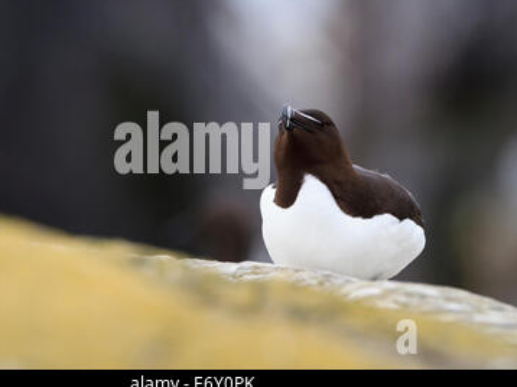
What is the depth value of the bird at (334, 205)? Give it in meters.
1.48 m
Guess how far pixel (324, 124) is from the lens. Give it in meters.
1.49 m
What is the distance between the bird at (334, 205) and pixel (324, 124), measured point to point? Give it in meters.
0.09 m
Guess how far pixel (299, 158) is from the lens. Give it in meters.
1.49 m
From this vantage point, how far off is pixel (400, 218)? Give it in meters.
1.52 m
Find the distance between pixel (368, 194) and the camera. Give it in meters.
1.51 m
